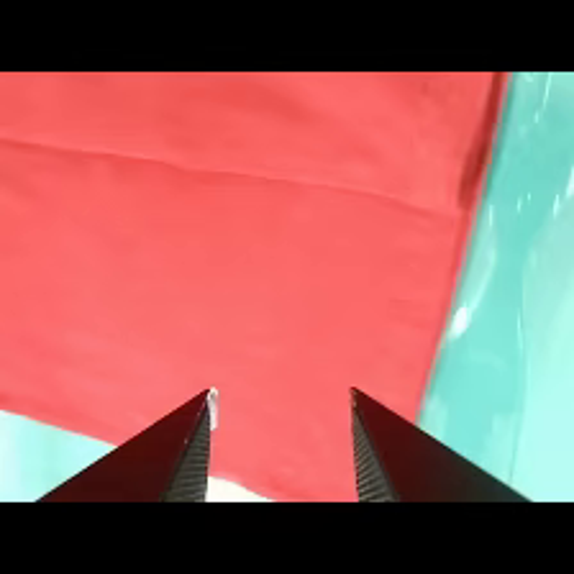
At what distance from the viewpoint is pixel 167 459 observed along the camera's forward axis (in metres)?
0.123

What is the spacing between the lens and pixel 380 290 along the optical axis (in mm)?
284

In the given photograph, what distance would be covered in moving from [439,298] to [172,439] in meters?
0.185

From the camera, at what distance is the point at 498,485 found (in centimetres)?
10.9

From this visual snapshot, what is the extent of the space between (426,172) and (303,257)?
0.069 metres

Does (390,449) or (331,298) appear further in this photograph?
(331,298)

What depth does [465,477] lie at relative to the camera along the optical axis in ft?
0.363

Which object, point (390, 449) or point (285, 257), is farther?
point (285, 257)

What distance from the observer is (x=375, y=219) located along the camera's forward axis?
0.268 meters

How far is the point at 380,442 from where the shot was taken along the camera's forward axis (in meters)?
0.130

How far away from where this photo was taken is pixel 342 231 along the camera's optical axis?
10.85 inches

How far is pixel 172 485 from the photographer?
0.407ft

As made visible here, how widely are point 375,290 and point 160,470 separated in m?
0.190

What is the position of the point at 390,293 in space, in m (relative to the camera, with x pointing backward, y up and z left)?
(-0.283, 0.012, -0.068)

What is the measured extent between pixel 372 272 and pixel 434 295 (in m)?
0.031

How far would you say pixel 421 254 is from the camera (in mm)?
270

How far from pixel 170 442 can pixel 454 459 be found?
60 millimetres

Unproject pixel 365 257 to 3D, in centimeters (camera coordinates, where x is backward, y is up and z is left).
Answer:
(-27.8, 2.9, -5.5)

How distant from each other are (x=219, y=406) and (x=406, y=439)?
228mm

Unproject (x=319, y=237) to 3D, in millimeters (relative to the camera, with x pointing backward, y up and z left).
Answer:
(-280, 39, -33)
